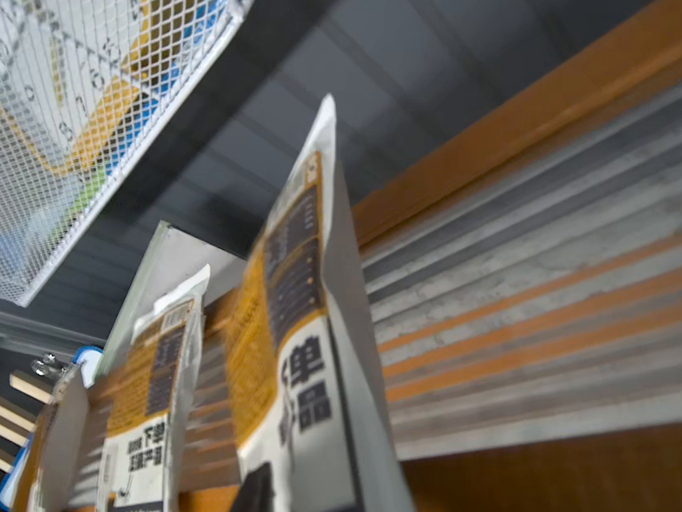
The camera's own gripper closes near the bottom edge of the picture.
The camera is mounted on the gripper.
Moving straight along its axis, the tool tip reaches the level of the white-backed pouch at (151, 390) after 9.1 cm.
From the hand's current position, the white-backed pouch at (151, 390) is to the left.
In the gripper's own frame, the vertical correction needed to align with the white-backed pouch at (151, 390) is 5.7 cm down.
